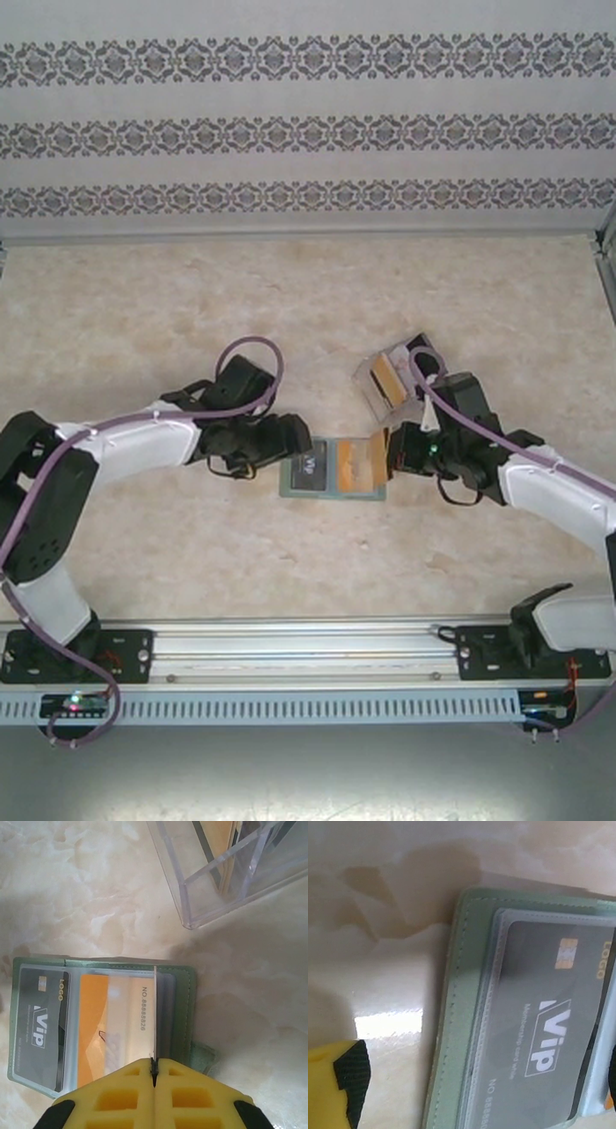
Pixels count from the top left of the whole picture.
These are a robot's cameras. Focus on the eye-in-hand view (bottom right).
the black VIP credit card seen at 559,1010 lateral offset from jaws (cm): 2.5 to the right
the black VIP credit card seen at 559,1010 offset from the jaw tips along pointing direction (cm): 3.2
